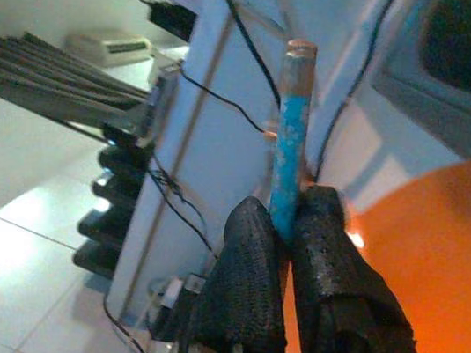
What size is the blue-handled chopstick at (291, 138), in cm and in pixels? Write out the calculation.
Actual span ~ 4.8 cm
Endpoints: (280, 237), (302, 41)
Span in pixels = sqrt((302 - 280)**2 + (237 - 41)**2) = 197 px
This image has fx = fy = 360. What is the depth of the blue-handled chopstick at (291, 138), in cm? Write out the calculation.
Distance = focal length * actual span / span in pixels = 360 * 4.8 / 197 = 8.8 cm
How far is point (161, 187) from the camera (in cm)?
56.7
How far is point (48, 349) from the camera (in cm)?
64.8
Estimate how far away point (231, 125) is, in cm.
51.3
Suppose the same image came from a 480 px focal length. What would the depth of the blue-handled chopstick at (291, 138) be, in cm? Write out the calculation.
Distance = focal length * actual span / span in pixels = 480 * 4.8 / 197 = 11.7 cm
